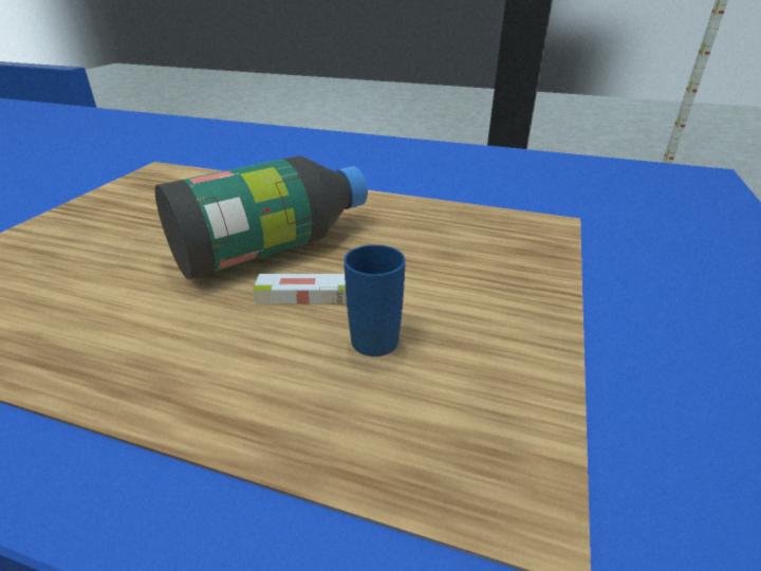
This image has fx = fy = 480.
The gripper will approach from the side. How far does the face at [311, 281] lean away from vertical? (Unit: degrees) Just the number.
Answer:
90
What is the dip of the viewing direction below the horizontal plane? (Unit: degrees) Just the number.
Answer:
33
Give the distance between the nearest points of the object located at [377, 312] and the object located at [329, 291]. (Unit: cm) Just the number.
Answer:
2.3
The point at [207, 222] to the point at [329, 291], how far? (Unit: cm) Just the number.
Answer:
8.2
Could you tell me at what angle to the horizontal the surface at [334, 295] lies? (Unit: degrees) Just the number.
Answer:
89
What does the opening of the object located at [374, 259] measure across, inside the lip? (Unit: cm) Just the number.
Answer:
2.8
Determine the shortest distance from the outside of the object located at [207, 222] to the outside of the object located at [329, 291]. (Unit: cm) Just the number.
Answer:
1.8
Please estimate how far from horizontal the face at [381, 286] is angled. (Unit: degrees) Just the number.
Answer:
89
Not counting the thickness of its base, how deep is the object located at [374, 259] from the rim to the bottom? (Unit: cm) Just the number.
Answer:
4.7
